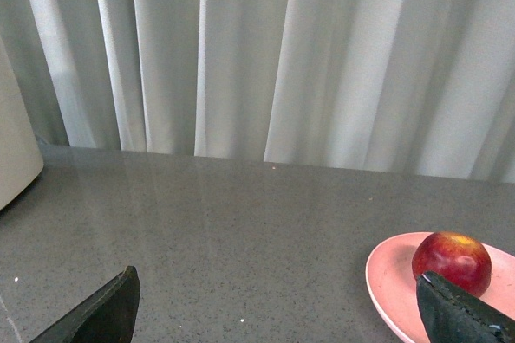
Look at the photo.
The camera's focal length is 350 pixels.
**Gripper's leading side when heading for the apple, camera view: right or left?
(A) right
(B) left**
A

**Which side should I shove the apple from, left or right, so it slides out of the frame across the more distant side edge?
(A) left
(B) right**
B

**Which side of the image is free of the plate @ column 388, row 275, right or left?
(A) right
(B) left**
B

